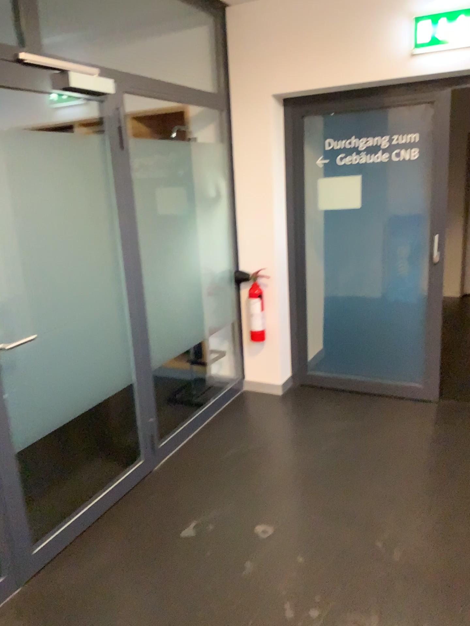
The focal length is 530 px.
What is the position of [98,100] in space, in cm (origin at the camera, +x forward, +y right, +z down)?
(240, -62, -94)

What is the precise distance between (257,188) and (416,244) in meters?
1.10

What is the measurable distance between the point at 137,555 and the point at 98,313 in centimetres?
108

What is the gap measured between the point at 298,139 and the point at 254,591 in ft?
10.1

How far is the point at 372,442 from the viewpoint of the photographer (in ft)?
10.1

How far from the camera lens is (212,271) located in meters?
3.82

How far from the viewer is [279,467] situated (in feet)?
9.43

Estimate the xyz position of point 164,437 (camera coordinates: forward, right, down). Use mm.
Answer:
(3205, -425, 800)

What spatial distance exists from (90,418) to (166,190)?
5.62 ft

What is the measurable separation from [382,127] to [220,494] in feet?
7.88

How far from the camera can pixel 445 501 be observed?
2.49 m

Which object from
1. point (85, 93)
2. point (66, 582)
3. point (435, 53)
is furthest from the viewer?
point (435, 53)

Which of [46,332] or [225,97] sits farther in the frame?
[225,97]

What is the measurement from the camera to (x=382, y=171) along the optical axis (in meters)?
3.39

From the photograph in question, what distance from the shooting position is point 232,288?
3.79 metres

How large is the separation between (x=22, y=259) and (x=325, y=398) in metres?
2.40

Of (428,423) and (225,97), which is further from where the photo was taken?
(225,97)

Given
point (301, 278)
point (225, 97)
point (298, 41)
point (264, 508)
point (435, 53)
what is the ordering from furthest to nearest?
1. point (301, 278)
2. point (225, 97)
3. point (298, 41)
4. point (435, 53)
5. point (264, 508)

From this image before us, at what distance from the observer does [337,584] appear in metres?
2.01

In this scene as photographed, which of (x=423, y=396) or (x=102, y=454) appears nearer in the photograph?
(x=102, y=454)

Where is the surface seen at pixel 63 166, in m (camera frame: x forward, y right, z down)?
(2.22, -0.72, -0.59)

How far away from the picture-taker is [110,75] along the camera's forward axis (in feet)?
7.97

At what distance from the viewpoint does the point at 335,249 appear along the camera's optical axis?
3.66m
